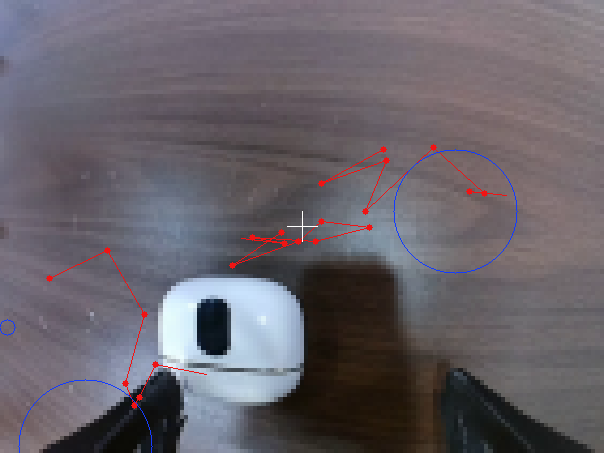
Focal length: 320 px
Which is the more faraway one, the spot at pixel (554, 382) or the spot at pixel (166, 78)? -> the spot at pixel (166, 78)
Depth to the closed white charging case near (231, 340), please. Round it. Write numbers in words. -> nine centimetres
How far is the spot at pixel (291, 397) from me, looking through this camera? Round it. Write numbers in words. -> eleven centimetres
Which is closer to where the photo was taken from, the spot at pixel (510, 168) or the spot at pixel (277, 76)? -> the spot at pixel (510, 168)
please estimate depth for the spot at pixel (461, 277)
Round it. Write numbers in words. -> eleven centimetres
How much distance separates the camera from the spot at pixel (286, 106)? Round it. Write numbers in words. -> thirteen centimetres
